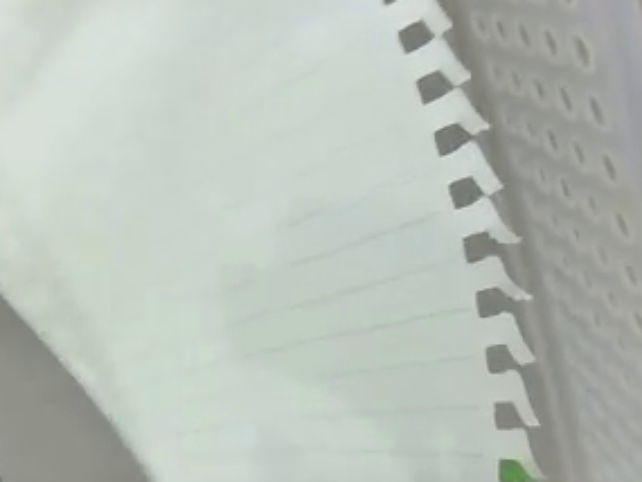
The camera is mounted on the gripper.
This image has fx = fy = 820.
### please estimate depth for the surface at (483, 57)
19.8 cm.

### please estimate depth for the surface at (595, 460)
24.3 cm.

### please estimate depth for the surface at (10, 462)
22.2 cm.

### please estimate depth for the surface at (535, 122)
18.5 cm.

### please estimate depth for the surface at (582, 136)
16.2 cm.

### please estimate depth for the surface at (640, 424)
19.2 cm.

